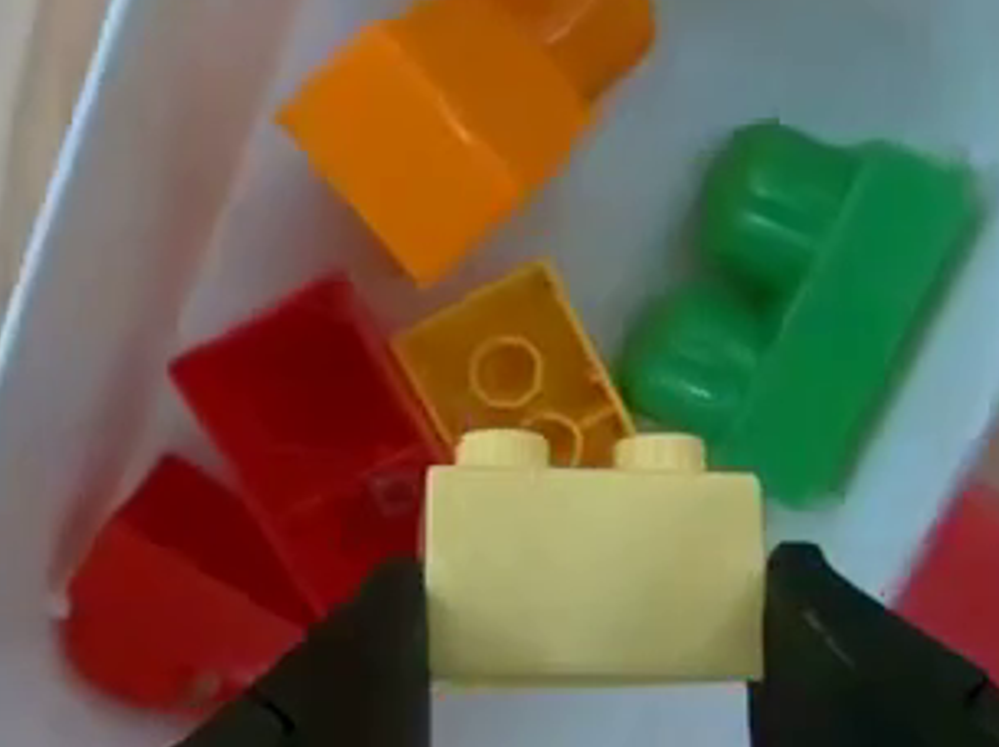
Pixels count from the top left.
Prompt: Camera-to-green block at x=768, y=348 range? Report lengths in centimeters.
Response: 18.3 centimetres

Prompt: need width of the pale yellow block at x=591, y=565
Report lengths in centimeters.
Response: 1.9 centimetres

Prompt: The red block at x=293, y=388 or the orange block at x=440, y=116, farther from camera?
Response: the red block

